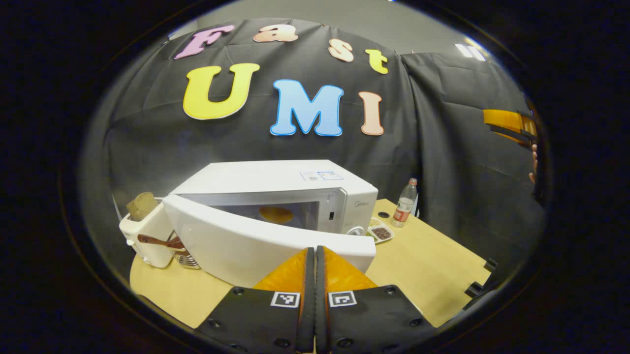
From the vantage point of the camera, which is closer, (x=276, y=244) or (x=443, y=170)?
(x=276, y=244)

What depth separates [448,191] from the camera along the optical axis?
718 mm

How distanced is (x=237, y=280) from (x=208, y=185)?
0.777 ft

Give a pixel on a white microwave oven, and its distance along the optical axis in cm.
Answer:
(276, 189), 29.1 cm

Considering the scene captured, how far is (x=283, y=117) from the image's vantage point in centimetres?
66.5

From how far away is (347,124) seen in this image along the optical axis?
803 mm

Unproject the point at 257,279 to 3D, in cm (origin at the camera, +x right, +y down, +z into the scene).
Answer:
(-9.5, 18.7, 19.8)

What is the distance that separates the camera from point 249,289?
0.207 feet

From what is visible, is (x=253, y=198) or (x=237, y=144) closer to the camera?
(x=253, y=198)

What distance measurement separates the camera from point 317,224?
0.358 metres

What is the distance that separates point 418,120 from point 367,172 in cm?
61.3

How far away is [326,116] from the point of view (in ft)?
2.441

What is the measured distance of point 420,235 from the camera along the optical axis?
1.705ft

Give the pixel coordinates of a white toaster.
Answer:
(151, 227)

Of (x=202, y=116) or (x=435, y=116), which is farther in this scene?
(x=435, y=116)

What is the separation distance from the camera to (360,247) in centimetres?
14.4

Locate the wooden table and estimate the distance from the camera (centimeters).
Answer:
(428,265), 34.5 centimeters

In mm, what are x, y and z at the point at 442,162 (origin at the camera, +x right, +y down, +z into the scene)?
(805, -123, 746)

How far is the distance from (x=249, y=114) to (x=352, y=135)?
550 millimetres

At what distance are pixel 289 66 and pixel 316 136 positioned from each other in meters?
0.460
